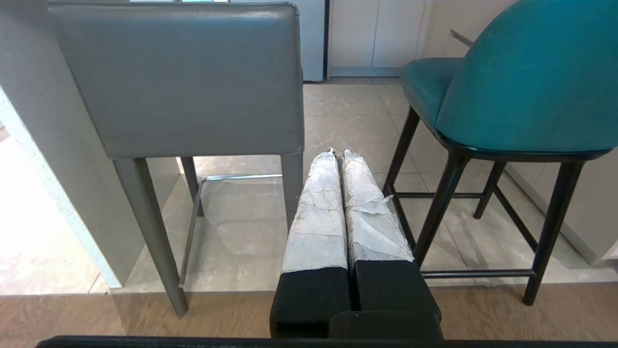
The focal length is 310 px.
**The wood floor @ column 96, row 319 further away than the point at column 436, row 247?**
no

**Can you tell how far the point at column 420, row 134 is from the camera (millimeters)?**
1725 mm

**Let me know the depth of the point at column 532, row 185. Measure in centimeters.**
121.6 cm

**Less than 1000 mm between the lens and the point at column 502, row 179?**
no

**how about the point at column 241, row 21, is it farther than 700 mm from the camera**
no

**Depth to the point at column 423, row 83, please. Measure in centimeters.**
74.4 cm

